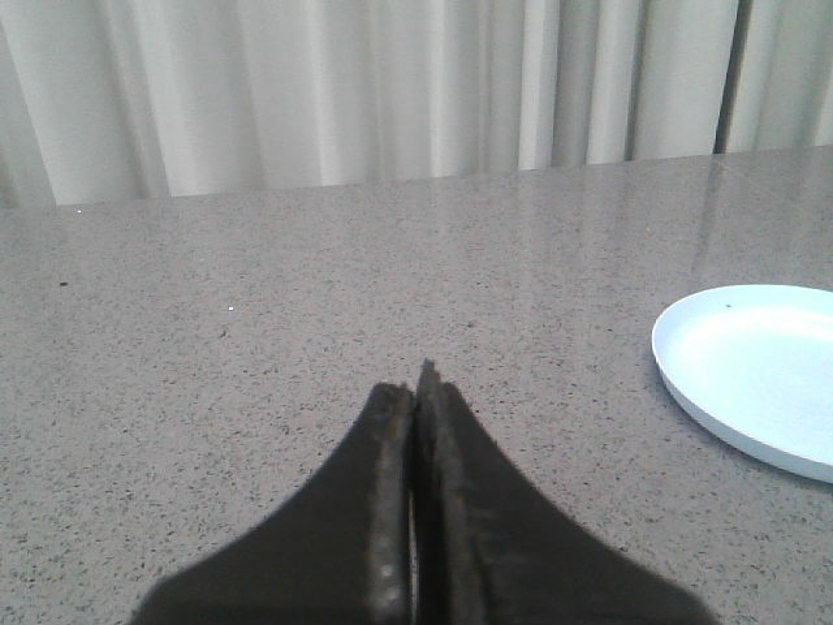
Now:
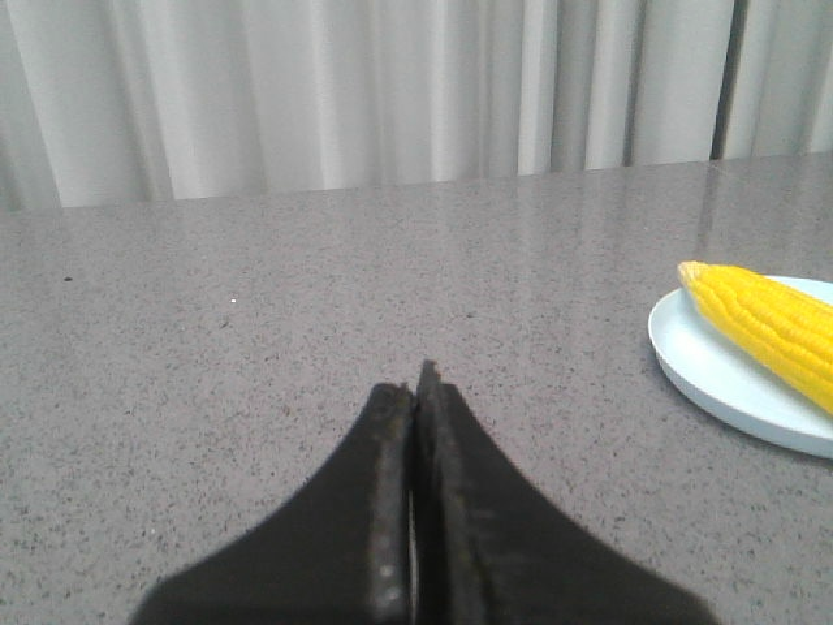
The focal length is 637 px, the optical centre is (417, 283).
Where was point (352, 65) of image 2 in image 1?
[349, 59]
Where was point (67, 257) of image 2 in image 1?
[62, 259]
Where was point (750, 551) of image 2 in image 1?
[753, 585]
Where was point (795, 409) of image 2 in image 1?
[799, 429]
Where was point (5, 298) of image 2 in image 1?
[0, 305]
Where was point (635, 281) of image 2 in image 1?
[638, 288]
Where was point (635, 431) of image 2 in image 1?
[638, 453]
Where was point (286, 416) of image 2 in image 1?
[286, 435]
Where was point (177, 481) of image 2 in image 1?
[176, 506]
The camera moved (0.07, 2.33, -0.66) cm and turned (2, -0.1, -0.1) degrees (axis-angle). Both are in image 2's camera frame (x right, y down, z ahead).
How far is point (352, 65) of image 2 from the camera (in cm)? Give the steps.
Same point in image 1: (349, 59)
Lens distortion: small
Without the rotation = (349, 59) rotated by (-2, 0.1, 0.1) degrees = (351, 84)
Disparity in y = 84 - 65 = 19 px
Pixels from centre = 84 - 283 = -199 px
Depth = (focal length * move down - pixels from centre * move ahead) / disparity = (637 * 2.33 - (-199) * (-0.66)) / 19 = (1484.21 - 131.34) / 19 = 1352.87 / 19 = 71.2 cm
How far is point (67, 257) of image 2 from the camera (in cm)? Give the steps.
Same point in image 1: (62, 259)
Lens distortion: small
Without the rotation = (62, 259) rotated by (-2, 0.1, 0.1) degrees = (64, 281)
Disparity in y = 281 - 257 = 24 px
Pixels from centre = 281 - 283 = -2 px
Depth = (focal length * move down - pixels from centre * move ahead) / disparity = (637 * 2.33 - (-2) * (-0.66)) / 24 = (1484.21 - 1.32) / 24 = 1482.89 / 24 = 61.8 cm
